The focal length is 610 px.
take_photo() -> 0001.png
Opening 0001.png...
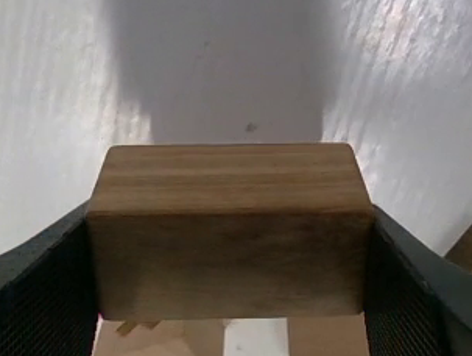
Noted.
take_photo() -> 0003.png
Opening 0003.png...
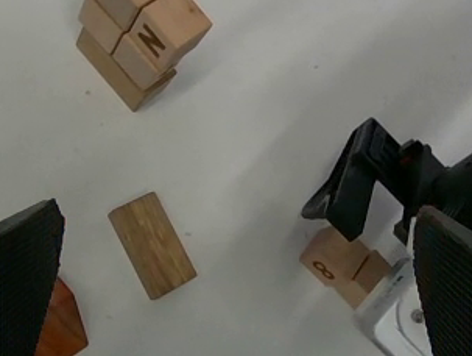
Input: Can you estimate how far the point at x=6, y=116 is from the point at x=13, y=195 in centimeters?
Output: Close to 5.0 cm.
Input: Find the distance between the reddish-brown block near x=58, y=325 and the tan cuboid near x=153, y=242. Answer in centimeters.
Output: About 7.2 cm, straight-line.
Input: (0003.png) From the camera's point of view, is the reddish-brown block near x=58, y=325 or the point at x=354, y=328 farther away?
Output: The point at x=354, y=328 sits farther back.
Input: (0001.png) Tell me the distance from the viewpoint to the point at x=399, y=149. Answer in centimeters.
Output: About 17.7 cm from the camera.
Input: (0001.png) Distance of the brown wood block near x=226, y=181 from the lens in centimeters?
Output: It's 13.2 cm away.
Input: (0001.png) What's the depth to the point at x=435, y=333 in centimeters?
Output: I'd estimate 8.4 cm.
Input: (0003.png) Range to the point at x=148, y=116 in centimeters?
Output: I'd say 41.2 cm.
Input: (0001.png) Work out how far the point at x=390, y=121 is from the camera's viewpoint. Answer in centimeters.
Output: 17.2 cm from the camera.
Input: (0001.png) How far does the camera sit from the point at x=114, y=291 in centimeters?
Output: Roughly 13.4 cm.
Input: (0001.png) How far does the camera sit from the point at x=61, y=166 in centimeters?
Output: It's roughly 18.3 cm from the lens.
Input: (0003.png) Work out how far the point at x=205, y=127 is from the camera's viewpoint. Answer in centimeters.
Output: Around 42.7 cm.
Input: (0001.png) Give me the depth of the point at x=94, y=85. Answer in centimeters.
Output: That's 16.8 cm.
